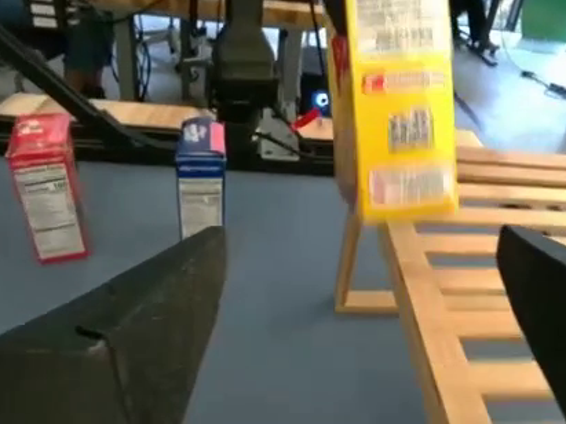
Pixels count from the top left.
Horizontally in the frame, is the red box near (x=40, y=142) to the right or left of the hand?
Answer: left
For the red box near (x=40, y=142), the stationary target, which direction must the yellow cereal box near (x=393, y=53) be moved horizontally in the image?
Answer: left
Which direction on screen, down or up, brings the yellow cereal box near (x=393, y=53) to the red box near (x=40, y=142)?
Answer: down
The red box near (x=40, y=142) stays put; to reach it, must the yellow cereal box near (x=393, y=53) move farther from the camera or closer to it?
Answer: farther
